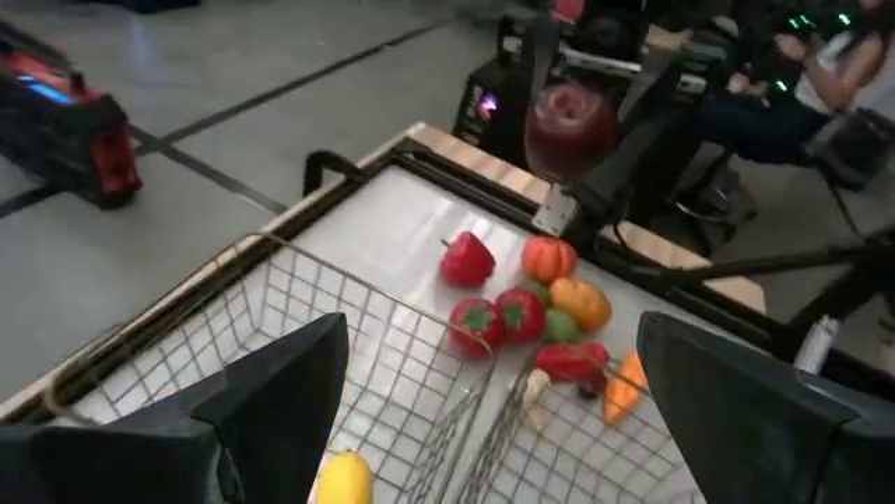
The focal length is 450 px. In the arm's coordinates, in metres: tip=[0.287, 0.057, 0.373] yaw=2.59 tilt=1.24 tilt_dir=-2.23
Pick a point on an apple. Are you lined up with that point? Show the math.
Apple: pixel (569, 125)
Spot straight below the gripper: below the image
Gap right in the image ≈ 0.082 m
Gap up in the image ≈ 0.226 m
Image right, in the arm's axes = (cos(yaw), sin(yaw)) = (cos(2.59), sin(2.59)) = (-0.852, 0.524)
Image up, in the arm's axes = (-sin(yaw), cos(yaw)) = (-0.524, -0.852)
Move = gap right × image right + gap up × image up = 0.082 × (-0.852, 0.524) + 0.226 × (-0.524, -0.852) = (-0.188, -0.150) m
New position = tip + move = (0.287, 0.057) + (-0.188, -0.150) = (0.099, -0.093) m
Length of the move = √((-0.188)² + (-0.150)²) = 0.241 m
Lined up (within 0.02 m)? 0.241 ≥ 0.02, so no
